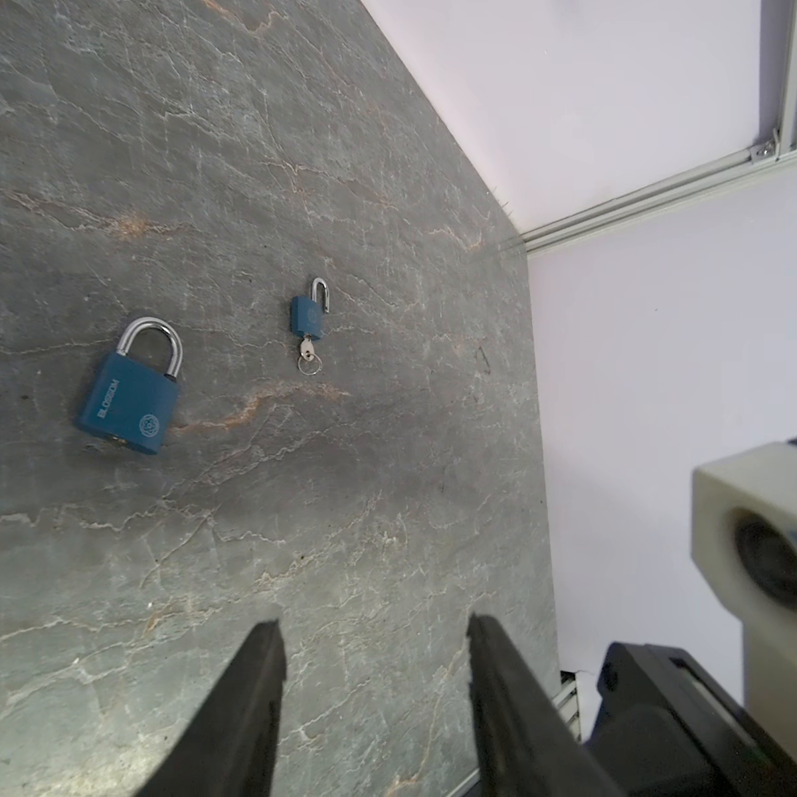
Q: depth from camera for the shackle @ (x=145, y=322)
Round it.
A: 23 centimeters
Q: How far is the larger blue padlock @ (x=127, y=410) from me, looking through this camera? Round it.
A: 21 centimeters
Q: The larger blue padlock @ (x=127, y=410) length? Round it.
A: 6 centimeters
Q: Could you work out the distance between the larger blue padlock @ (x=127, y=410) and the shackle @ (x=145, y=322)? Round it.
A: 5 centimeters
